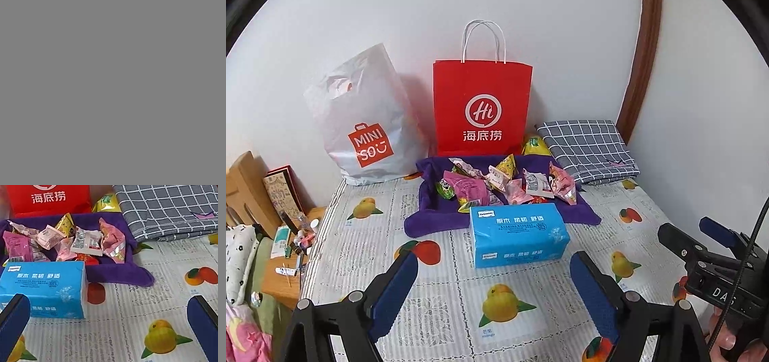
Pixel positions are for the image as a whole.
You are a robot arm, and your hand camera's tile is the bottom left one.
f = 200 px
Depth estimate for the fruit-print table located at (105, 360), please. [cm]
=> 28.1
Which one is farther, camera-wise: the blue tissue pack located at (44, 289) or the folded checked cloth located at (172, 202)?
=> folded checked cloth
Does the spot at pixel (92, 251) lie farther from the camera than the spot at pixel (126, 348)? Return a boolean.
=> true
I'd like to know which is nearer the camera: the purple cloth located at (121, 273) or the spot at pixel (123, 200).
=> purple cloth located at (121, 273)
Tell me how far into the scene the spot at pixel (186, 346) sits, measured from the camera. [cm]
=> 28.7
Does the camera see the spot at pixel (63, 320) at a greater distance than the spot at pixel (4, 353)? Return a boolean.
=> true
